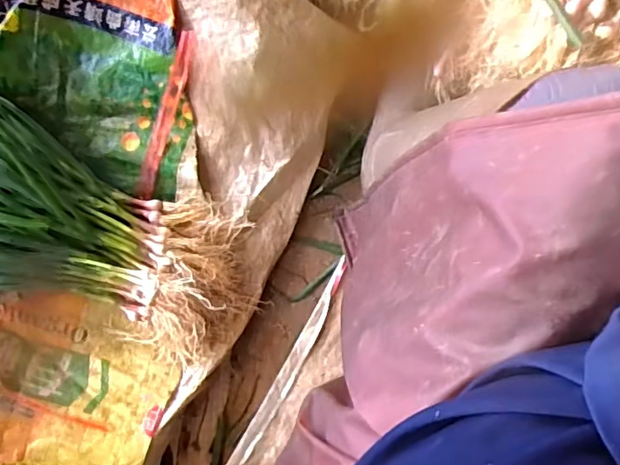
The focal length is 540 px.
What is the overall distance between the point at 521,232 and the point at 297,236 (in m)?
0.466

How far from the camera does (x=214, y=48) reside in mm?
664

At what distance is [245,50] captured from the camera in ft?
2.148

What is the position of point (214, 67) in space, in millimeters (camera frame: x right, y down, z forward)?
(-119, -202, 675)

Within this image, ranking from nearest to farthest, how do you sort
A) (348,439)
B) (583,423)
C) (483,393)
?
(583,423) → (483,393) → (348,439)

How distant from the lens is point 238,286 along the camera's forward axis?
2.353ft

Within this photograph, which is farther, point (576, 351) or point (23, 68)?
point (23, 68)

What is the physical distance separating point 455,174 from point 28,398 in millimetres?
590

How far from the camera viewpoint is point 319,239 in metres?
0.751

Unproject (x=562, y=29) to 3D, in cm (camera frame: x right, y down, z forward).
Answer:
(21.5, -17.3, 47.5)

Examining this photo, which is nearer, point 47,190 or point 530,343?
point 530,343

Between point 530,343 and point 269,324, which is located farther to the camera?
point 269,324

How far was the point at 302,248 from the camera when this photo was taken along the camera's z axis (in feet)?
2.468

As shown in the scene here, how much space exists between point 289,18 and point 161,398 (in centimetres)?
49.2

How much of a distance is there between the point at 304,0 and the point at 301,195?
0.238 metres

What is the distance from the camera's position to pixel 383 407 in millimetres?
355

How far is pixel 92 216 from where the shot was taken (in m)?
0.649

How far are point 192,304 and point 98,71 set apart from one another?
319mm

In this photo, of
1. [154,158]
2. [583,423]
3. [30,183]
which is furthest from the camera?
[154,158]

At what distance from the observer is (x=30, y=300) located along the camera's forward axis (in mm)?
703

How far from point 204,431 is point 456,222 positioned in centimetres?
52.2

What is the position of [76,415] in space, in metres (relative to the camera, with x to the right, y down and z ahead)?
(-0.292, 0.229, 0.663)

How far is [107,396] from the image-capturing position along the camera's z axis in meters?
0.682
